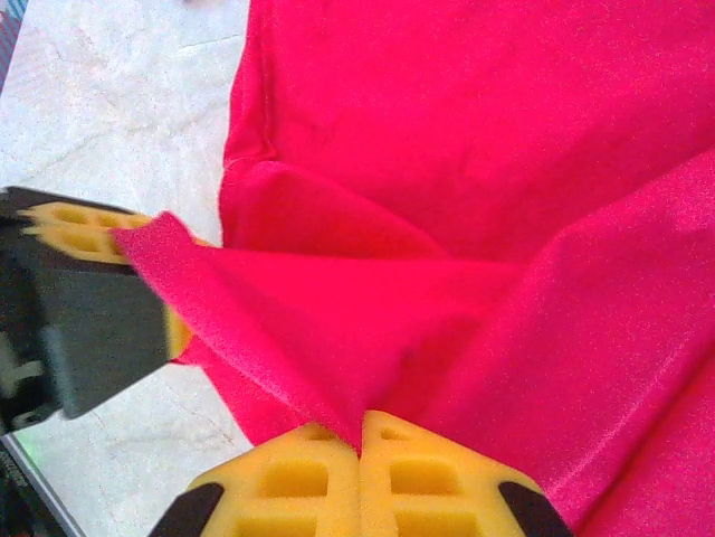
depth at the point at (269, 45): 27 cm.
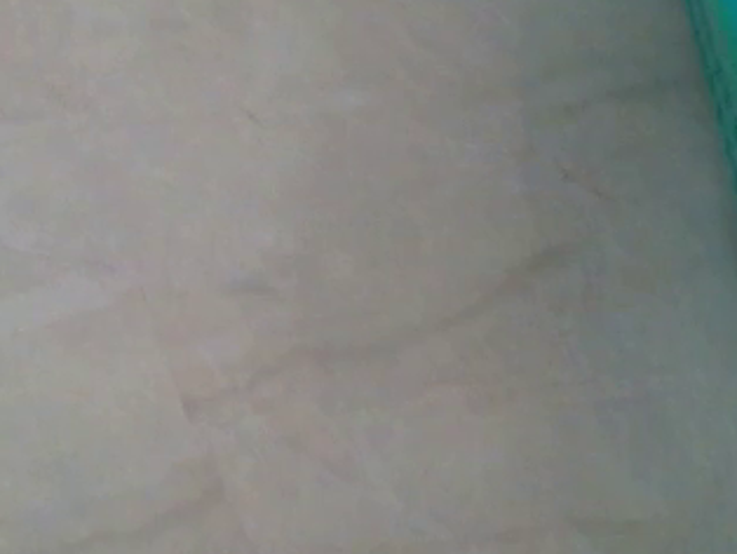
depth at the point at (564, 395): 19 cm.
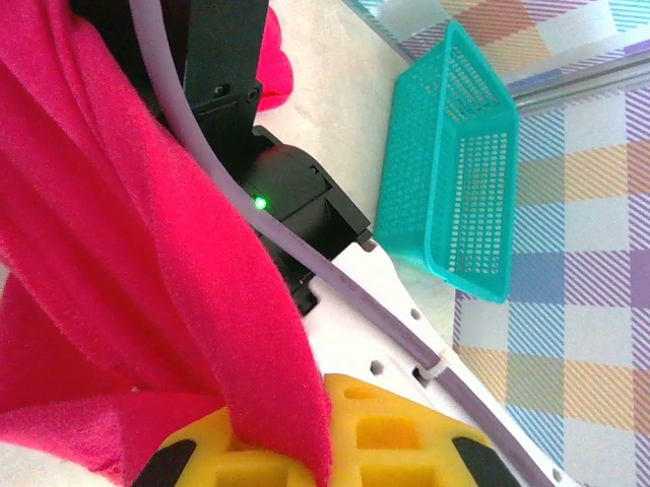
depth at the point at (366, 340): 15 cm.
